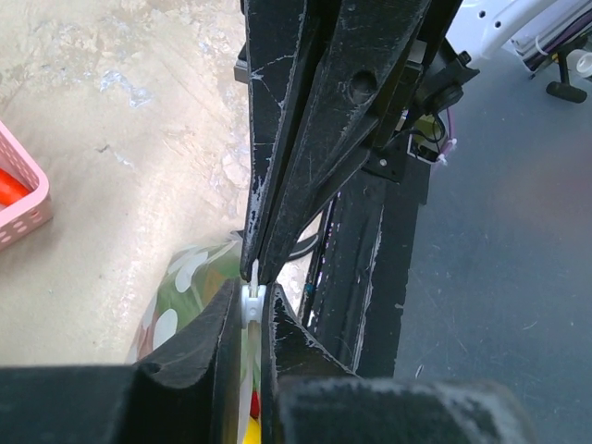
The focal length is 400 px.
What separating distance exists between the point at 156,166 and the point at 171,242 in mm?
87

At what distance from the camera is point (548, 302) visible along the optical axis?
56.5 cm

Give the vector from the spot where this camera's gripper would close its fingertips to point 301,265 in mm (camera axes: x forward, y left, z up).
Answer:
(308, -20, -25)

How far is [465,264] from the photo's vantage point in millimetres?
534

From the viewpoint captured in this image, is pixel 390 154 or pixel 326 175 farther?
pixel 390 154

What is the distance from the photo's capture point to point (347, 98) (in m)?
0.119

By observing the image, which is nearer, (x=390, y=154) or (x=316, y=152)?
(x=316, y=152)

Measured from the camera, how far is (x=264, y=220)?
140mm

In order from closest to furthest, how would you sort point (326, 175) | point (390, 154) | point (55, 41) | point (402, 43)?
1. point (402, 43)
2. point (326, 175)
3. point (55, 41)
4. point (390, 154)

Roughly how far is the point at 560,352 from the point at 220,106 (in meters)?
0.547

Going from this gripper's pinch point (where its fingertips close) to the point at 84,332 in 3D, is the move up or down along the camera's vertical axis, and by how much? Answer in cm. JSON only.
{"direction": "down", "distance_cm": 7.7}

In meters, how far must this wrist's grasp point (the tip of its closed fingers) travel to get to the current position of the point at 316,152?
0.056

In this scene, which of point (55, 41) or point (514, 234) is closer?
point (55, 41)

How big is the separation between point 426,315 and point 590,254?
329 mm

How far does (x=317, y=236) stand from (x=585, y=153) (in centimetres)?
53.7

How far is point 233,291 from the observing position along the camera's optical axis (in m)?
0.126

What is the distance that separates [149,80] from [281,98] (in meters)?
0.393

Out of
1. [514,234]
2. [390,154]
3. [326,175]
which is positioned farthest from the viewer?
[514,234]

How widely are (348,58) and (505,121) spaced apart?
2.089ft

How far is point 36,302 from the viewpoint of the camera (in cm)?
34.8

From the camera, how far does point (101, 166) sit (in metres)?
0.406

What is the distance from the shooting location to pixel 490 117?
2.110 feet

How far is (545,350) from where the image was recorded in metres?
0.537

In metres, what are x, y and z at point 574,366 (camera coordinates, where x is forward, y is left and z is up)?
(0.546, -0.371, -0.193)

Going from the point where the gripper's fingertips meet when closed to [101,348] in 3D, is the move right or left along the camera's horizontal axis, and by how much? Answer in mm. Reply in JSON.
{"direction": "left", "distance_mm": 164}

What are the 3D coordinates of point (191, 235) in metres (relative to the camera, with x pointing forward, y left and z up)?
(0.420, 0.111, -0.014)

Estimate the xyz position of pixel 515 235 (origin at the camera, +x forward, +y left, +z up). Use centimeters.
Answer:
(58.3, -31.2, -1.9)
